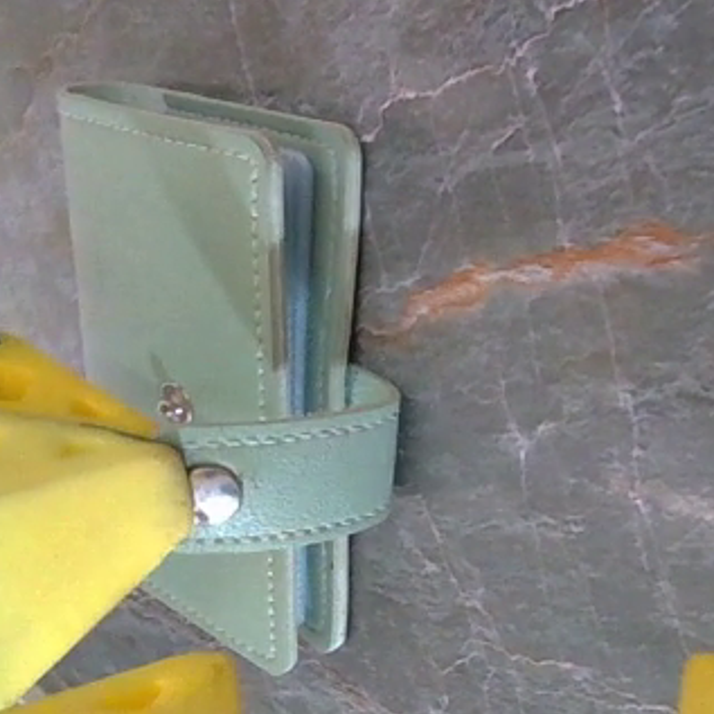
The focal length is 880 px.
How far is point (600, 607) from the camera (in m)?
0.131
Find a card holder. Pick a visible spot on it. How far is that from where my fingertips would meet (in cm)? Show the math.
Where the fingertips would meet: at (460, 695), depth ≈ 9.3 cm
Card holder: at (210, 208), depth ≈ 14.3 cm
Forward = object depth − fingertip depth = 14.3 − 9.3 = 5.0 cm
Right of the fingertips ≈ -4.0 cm
Down from the fingertips ≈ -6.1 cm
Distance = √(forward² + right² + down²) = √(5.0² + (-4.0)² + (-6.1)²) = 8.8 cm
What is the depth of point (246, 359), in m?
0.147
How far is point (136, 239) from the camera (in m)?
0.162
